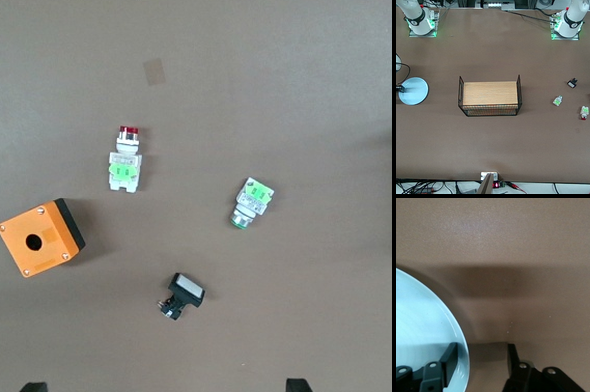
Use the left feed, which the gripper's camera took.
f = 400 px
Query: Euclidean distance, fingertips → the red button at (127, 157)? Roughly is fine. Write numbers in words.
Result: Thirty-nine centimetres.
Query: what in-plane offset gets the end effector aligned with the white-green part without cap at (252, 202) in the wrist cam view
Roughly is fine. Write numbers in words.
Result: Right eight centimetres and up eight centimetres.
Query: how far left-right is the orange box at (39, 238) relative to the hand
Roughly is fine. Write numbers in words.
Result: Left nineteen centimetres.
